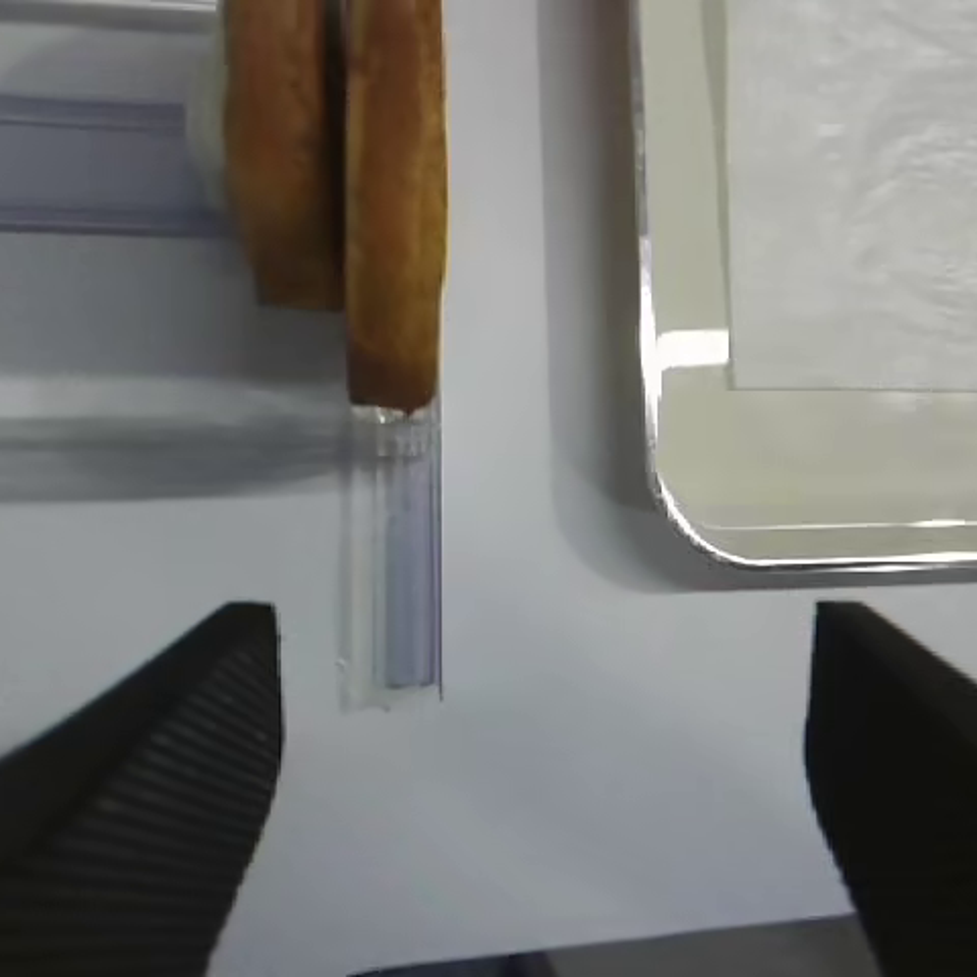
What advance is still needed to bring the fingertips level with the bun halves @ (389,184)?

3.1 in

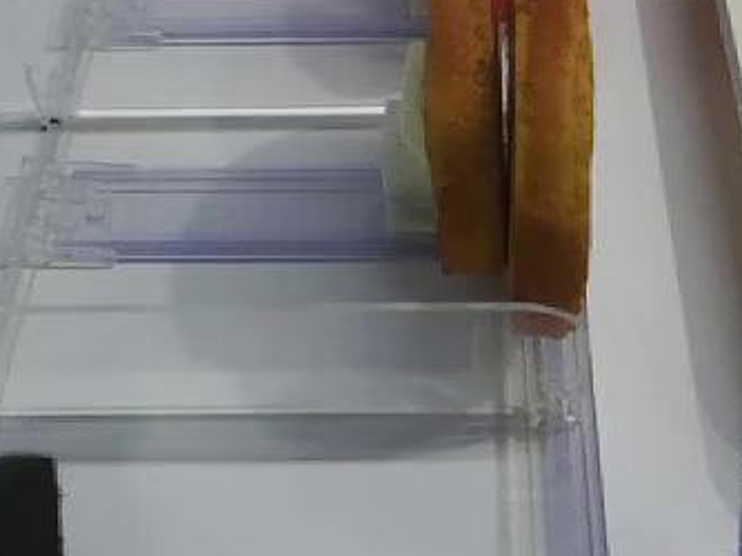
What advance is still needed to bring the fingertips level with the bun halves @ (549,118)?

5.6 in

